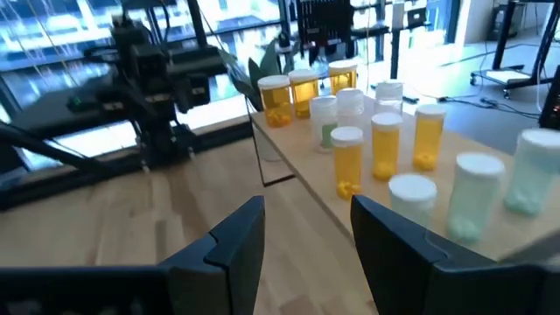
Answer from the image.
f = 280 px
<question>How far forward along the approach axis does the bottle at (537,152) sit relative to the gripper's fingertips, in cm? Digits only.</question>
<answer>8.2</answer>
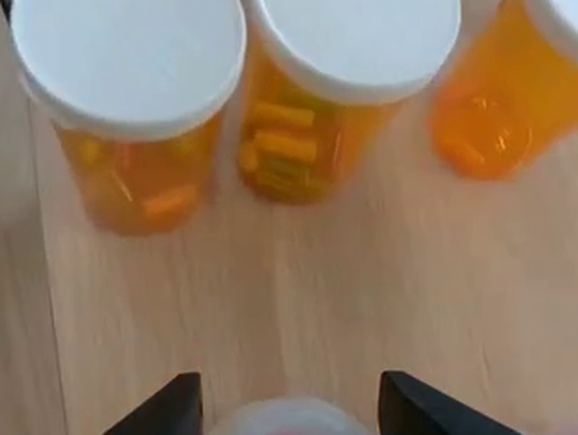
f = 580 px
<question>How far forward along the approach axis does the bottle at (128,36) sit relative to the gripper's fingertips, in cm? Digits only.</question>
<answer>2.6</answer>
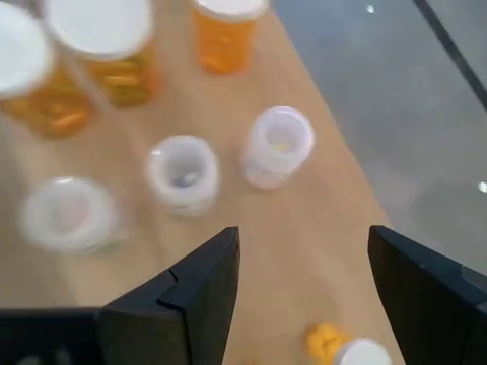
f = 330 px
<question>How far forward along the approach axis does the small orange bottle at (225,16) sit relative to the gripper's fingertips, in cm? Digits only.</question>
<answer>9.1</answer>
